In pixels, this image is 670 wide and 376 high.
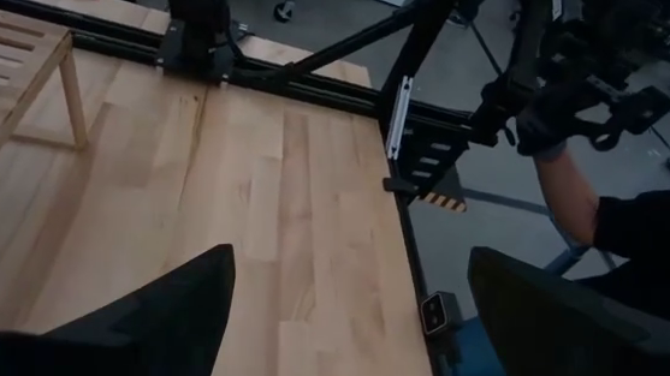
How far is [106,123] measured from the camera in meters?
0.56

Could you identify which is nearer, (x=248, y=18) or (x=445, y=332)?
(x=445, y=332)

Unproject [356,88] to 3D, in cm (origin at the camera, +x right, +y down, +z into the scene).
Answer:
(4.4, -20.6, 81.5)

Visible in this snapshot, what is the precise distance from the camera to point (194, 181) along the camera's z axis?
54.6 cm

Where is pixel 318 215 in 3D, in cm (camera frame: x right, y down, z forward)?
(-2.6, 4.2, 58.6)

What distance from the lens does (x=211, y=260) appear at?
91 millimetres

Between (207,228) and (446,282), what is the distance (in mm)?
1507

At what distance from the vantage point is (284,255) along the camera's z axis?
521 mm

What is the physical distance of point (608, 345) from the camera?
2.51 inches

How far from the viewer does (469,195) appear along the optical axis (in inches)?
90.57

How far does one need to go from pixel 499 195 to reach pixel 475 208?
0.28 m

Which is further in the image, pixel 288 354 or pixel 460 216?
pixel 460 216

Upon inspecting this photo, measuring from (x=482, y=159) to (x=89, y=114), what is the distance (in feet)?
7.98

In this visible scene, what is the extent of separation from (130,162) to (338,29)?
2.78m

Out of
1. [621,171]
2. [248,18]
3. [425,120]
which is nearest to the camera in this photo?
[425,120]

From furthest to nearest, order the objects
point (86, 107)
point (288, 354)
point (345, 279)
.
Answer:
point (86, 107), point (345, 279), point (288, 354)

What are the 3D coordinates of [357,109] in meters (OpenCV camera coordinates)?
(0.045, -0.157, 0.792)

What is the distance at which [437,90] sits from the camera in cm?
288.7

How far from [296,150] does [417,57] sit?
27.8 cm

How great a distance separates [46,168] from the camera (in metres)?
0.48

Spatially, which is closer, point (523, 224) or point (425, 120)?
point (425, 120)

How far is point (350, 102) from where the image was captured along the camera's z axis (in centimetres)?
78.6

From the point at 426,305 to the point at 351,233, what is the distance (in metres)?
0.15
